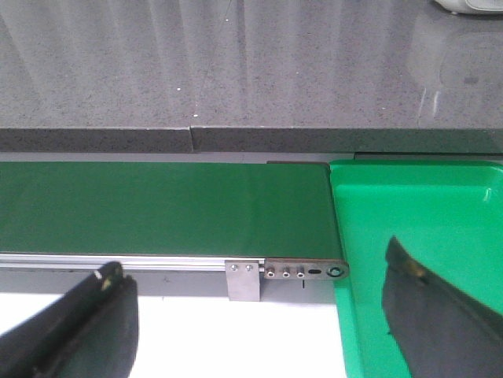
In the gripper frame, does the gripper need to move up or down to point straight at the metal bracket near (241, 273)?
You'd move down.

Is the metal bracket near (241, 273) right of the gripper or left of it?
I'm going with left.

